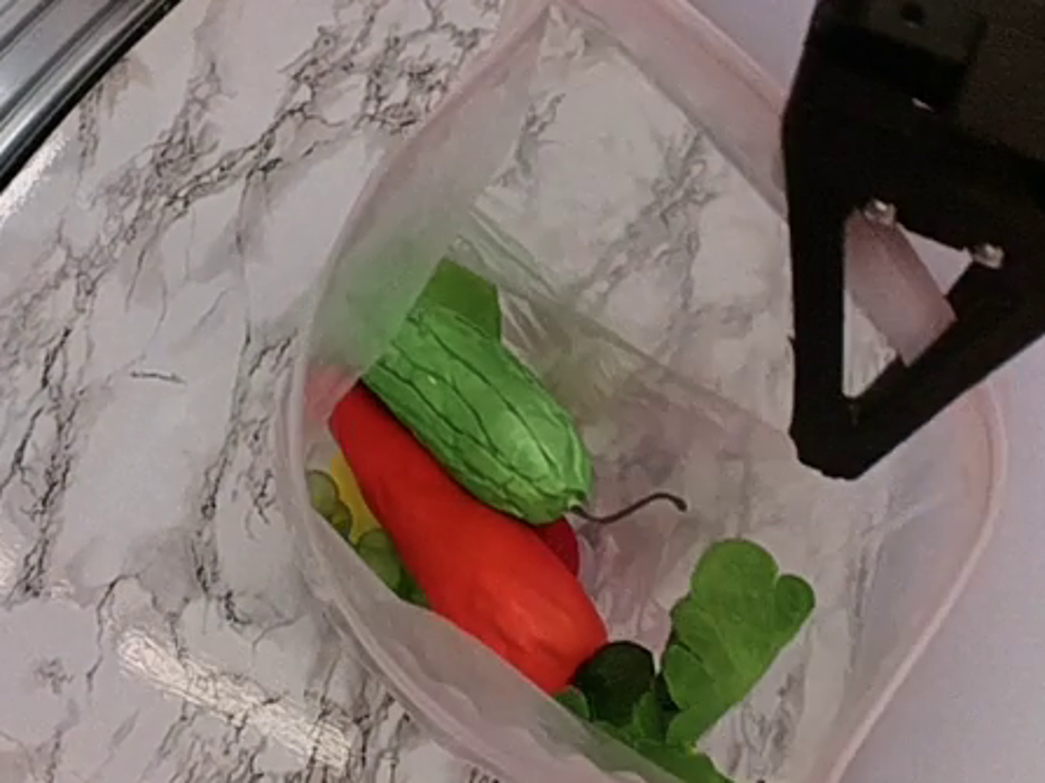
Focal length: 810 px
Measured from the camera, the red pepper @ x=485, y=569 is 244 mm away.
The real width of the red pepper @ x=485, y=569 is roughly 33 mm.
